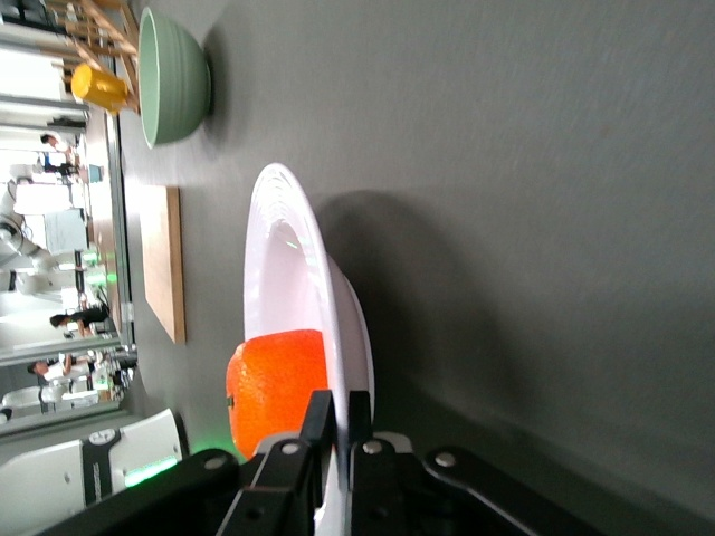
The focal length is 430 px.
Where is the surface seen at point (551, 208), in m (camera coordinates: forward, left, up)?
(0.143, -0.063, 0.020)

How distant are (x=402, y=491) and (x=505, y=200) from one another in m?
0.105

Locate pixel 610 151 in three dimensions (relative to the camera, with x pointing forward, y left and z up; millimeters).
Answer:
(126, -74, 35)

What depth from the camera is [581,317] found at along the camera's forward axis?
5.42 inches

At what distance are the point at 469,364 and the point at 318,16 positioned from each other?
0.220m

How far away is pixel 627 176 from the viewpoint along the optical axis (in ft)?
0.404

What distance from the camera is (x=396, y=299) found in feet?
0.711

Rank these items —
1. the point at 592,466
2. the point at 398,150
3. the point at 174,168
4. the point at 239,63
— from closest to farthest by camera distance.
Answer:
the point at 592,466
the point at 398,150
the point at 239,63
the point at 174,168

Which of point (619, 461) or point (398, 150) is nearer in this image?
point (619, 461)

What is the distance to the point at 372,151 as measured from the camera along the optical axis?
0.224 meters

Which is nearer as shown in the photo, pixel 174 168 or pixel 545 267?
pixel 545 267

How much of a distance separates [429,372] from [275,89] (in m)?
0.236

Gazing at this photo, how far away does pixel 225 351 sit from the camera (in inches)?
19.15

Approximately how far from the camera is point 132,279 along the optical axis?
1264 mm

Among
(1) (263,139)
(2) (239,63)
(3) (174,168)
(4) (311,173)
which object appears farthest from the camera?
(3) (174,168)

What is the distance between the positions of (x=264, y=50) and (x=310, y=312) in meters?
0.212

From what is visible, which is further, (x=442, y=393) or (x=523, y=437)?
(x=442, y=393)

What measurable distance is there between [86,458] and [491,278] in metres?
0.755

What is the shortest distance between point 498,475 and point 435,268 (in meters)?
0.101

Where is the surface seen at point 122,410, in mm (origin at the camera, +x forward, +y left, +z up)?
(1306, 728, -429)

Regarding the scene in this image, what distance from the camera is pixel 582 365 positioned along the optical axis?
0.455 ft

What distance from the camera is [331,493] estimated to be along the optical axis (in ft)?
0.494

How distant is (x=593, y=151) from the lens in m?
0.131
